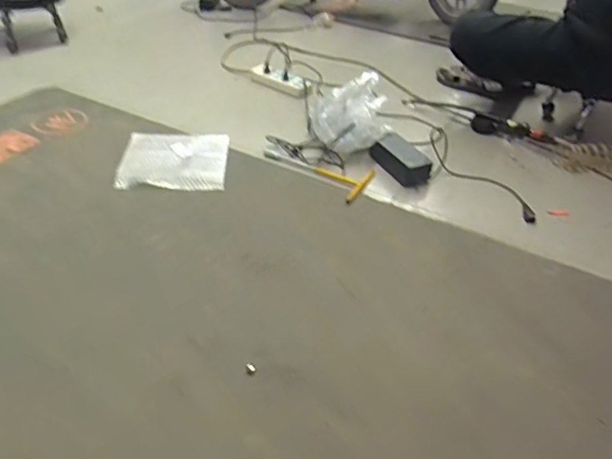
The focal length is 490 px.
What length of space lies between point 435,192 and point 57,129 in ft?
3.782

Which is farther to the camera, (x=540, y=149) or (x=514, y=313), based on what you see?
(x=540, y=149)

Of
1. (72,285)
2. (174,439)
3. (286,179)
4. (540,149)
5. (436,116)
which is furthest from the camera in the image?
(436,116)

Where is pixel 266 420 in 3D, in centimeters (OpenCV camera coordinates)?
(-6.2, 29.7, 76.1)

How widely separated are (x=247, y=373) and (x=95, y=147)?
908 millimetres

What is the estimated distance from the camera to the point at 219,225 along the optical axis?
116.2cm

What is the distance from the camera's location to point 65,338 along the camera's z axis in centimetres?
83.9

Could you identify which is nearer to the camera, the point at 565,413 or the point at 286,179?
the point at 565,413

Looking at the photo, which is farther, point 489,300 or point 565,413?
point 489,300

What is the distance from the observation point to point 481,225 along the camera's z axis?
4.409 feet

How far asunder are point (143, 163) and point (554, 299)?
42.18 inches

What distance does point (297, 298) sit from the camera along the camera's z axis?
3.216 feet

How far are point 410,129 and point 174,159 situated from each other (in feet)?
2.957

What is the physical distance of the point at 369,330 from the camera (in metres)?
0.923

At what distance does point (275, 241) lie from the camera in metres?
1.129

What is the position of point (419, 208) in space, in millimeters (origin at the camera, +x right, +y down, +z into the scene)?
(311, -57, 1365)

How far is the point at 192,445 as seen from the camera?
0.722m

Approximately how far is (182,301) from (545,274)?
0.803m

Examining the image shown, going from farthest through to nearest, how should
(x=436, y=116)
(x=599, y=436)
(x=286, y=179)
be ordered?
(x=436, y=116)
(x=286, y=179)
(x=599, y=436)

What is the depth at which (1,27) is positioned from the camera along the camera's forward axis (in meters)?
2.118

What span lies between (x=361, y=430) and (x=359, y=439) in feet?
0.056

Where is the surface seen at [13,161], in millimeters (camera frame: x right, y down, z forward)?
(-791, -183, 1312)

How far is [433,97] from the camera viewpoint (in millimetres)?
2422
